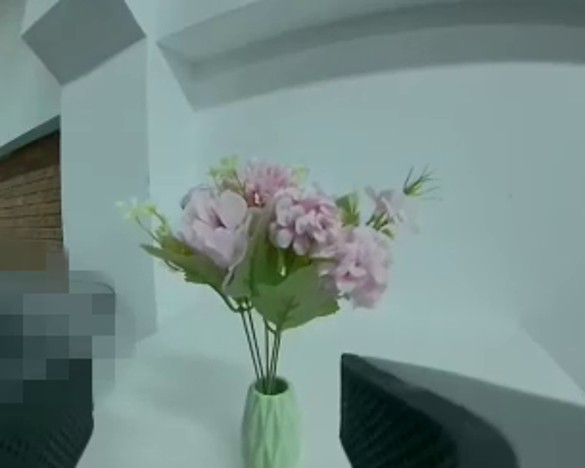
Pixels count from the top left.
Input: What margin of depth does the spot at pixel (18,154) have over the spot at pixel (413,18)?
a. 3 inches b. 5 inches c. 19 inches d. 10 inches
Output: c
Input: Find the distance between the spot at pixel (300,263) and the camera.
a. 6 inches b. 11 inches
Output: a
Input: From this vantage point, how far off is the spot at pixel (302,110)?
a. 26 inches b. 12 inches
Output: a
Input: I'd like the distance from the camera to the spot at pixel (187,100).
a. 44 inches b. 28 inches c. 18 inches
Output: b
Input: For this image, determine the depth of the spot at pixel (399,244).
a. 12 inches b. 101 inches c. 25 inches d. 50 inches
Output: c
Input: In this picture, how far from the camera is the spot at pixel (334,127)?
a. 26 inches b. 40 inches c. 61 inches
Output: a
Input: How far is the spot at pixel (399,244) away from the spot at pixel (18,154)?
a. 69 inches b. 38 inches
Output: a
